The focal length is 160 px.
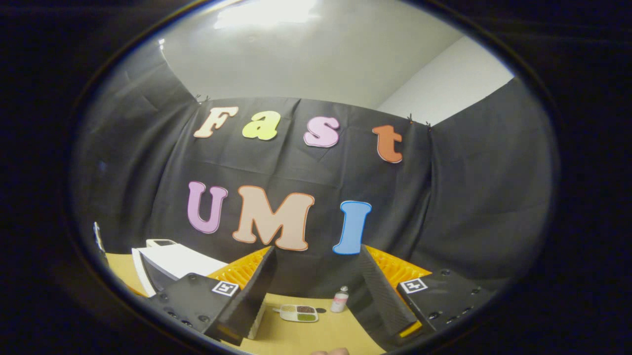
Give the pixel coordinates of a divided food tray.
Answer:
[299, 313]

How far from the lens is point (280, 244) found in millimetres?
700

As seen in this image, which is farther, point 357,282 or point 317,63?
point 317,63

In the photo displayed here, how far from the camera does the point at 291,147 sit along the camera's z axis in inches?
32.91

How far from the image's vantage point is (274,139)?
2.740 ft

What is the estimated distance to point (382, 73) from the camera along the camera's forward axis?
45.42 inches

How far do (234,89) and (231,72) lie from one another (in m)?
0.324

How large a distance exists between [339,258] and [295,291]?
32.1 centimetres

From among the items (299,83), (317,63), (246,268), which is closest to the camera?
(246,268)

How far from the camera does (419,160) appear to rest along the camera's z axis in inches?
32.97

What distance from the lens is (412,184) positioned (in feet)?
2.630

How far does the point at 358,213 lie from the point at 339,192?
15.7cm

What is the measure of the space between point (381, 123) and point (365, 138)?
7.73 inches

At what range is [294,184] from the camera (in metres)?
0.779

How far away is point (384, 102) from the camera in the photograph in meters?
1.634

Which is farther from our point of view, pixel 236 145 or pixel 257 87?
pixel 257 87

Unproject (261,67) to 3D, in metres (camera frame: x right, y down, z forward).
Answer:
(-0.642, -1.495, 1.296)

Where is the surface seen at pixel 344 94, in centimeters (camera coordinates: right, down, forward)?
(34.7, -121.2, 166.6)
